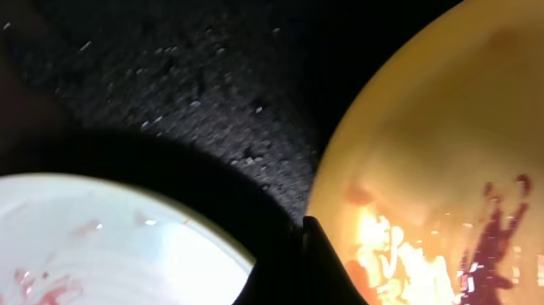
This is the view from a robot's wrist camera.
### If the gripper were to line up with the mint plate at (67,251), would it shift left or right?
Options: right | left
left

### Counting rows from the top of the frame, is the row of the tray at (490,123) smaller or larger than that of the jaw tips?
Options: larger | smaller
smaller

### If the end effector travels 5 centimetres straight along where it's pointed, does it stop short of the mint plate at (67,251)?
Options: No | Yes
No

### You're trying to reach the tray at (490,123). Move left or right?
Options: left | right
right

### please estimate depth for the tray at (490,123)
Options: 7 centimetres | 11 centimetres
11 centimetres

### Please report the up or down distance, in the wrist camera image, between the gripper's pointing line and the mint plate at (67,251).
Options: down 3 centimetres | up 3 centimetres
down 3 centimetres

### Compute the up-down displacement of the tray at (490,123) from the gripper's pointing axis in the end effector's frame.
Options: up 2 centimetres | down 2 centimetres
up 2 centimetres

